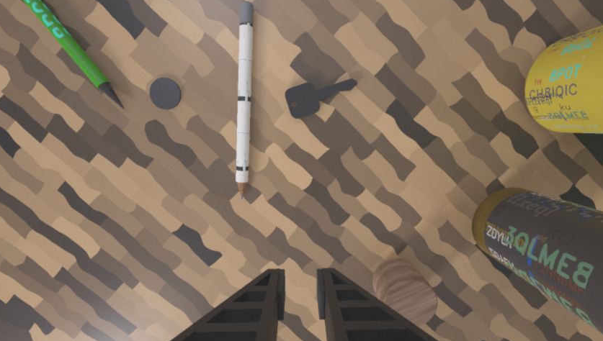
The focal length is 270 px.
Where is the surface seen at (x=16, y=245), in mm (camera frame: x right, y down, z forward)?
(-231, 61, 220)

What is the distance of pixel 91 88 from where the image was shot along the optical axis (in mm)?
200

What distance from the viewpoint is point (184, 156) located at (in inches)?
8.18

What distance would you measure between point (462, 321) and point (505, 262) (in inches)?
3.02

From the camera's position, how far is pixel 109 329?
23.3cm

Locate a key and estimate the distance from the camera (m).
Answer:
(313, 96), 0.196 m

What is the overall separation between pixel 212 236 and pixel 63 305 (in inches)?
5.63

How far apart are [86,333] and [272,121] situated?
242 millimetres

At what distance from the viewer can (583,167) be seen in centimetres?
20.8

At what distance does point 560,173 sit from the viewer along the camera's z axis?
0.208 meters

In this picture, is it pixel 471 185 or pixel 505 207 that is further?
pixel 471 185

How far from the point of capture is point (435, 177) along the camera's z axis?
0.687 feet

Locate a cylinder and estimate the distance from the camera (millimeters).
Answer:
(405, 291), 190 millimeters

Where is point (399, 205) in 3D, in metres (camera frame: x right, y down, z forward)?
(0.076, 0.027, 0.213)

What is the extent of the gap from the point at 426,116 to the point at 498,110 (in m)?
0.053

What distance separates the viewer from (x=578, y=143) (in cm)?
20.5

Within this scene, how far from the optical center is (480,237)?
8.15 inches

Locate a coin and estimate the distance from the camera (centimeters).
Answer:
(165,93), 19.8 centimeters

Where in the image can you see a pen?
(244, 94)

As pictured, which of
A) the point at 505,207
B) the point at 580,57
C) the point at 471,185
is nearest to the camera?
the point at 580,57
